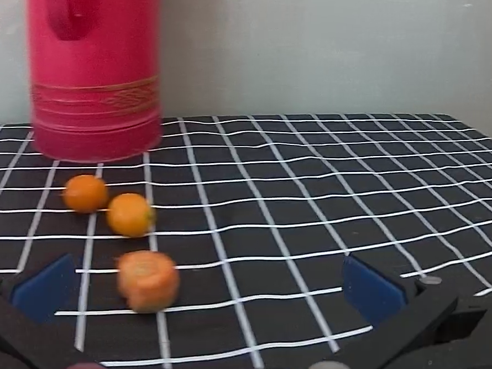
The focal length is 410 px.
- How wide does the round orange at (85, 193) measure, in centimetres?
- 3.6 cm
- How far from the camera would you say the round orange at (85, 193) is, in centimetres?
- 30.3 cm
